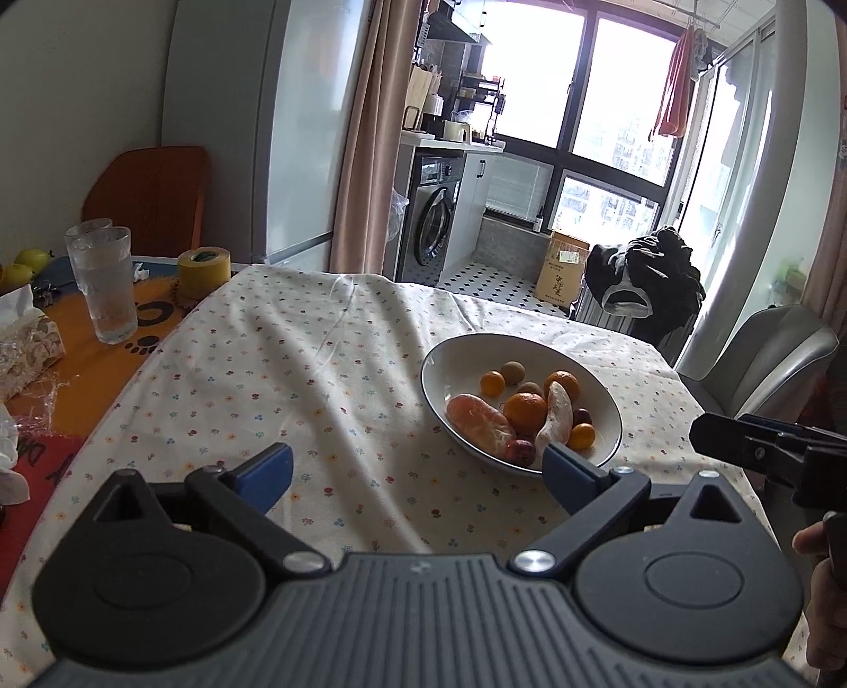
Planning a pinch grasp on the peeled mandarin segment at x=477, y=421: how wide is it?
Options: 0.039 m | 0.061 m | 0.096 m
0.039 m
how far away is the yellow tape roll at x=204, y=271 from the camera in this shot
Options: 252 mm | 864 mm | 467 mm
467 mm
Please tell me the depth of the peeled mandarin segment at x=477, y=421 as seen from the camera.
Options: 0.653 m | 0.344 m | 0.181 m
0.344 m
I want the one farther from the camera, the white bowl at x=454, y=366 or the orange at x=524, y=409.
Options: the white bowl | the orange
the white bowl
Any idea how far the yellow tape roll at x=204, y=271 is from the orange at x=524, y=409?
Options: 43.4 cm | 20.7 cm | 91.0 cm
43.4 cm
